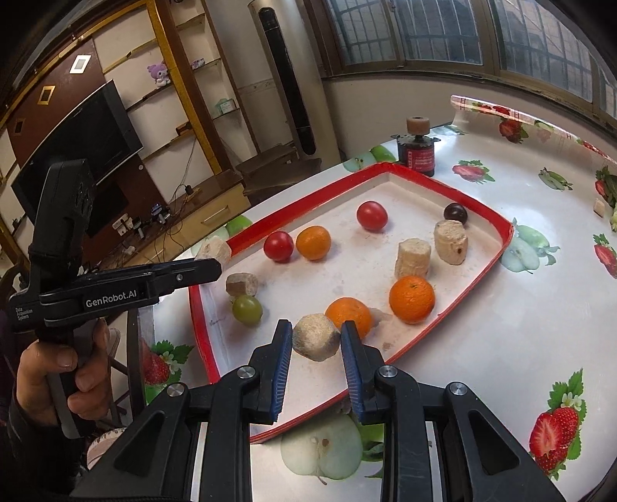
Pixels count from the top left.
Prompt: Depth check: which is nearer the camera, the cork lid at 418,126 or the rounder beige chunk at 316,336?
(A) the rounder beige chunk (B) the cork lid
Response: A

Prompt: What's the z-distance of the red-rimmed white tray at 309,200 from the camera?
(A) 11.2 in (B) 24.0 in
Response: A

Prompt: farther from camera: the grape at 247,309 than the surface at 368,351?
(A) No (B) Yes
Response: B

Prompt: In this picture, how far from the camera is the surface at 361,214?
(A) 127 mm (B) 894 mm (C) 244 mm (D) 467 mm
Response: C

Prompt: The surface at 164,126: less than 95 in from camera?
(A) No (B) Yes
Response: B

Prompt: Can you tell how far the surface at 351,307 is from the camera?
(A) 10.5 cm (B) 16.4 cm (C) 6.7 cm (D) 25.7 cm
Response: B

